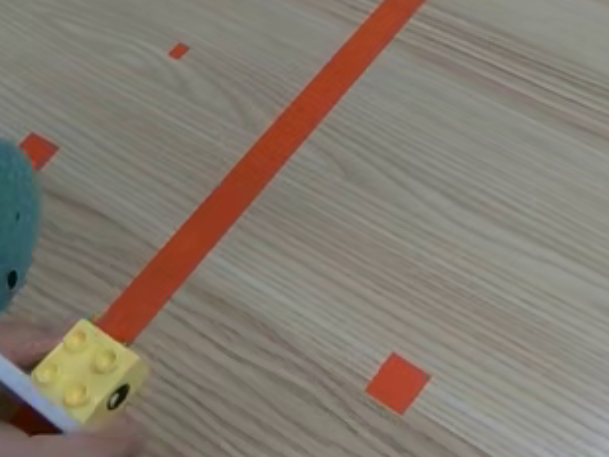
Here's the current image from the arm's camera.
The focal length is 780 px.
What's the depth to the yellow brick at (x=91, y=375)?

29 centimeters

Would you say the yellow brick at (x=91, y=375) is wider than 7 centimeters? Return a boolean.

false

